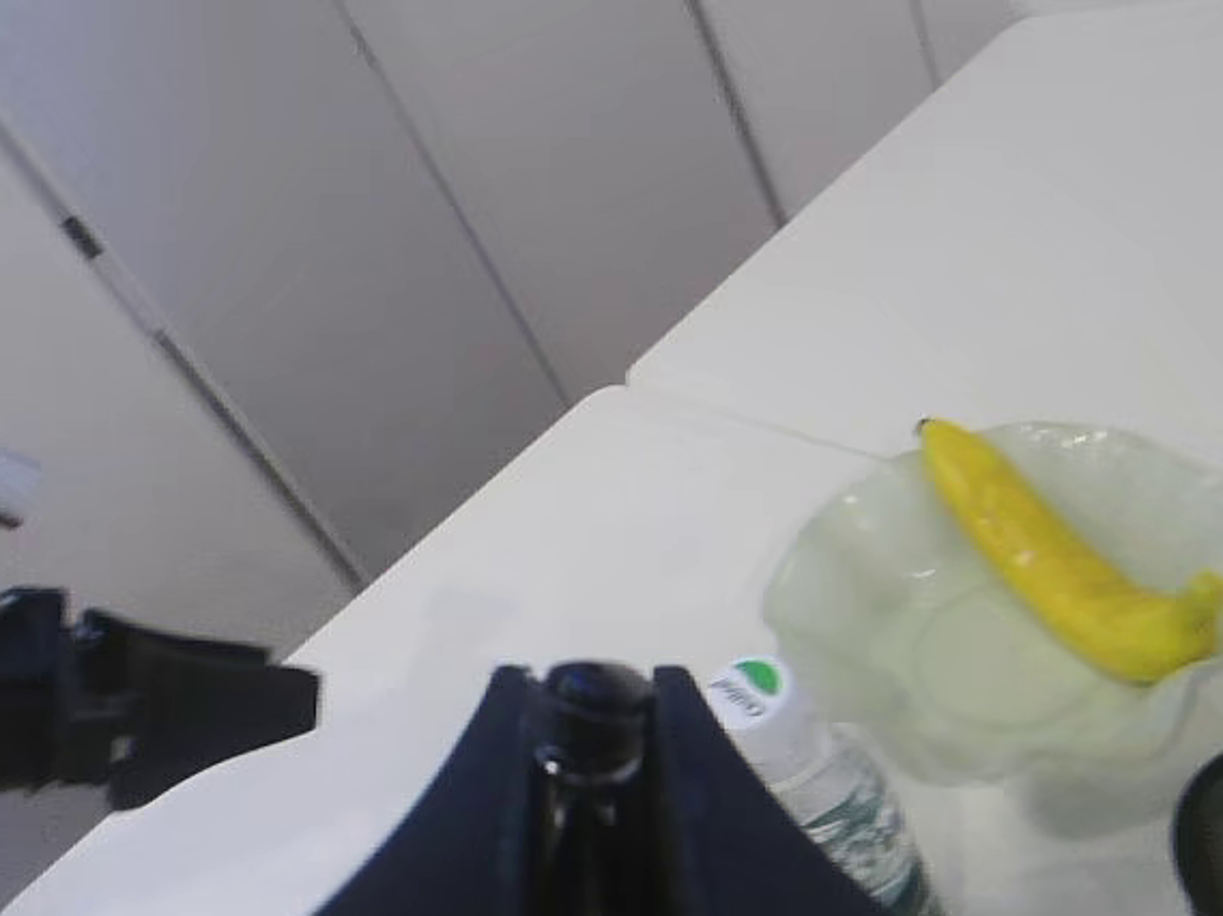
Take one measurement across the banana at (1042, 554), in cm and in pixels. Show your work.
Actual span ≈ 16.3 cm
Edges: (933, 490), (1211, 653)
Span in pixels = √((1211 - 933)² + (653 - 490)²) = 322 px
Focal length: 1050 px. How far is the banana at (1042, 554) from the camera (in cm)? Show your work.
Distance from the camera = focal length · actual span / span in pixels = 1050 · 16.3 / 322 = 53.2 cm
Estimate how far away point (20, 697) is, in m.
0.389
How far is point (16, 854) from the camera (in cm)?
138.6
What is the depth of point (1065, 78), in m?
0.966
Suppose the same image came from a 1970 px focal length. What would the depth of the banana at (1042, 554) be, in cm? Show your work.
Distance from the camera = focal length · actual span / span in pixels = 1970 · 16.3 / 322 = 99.7 cm
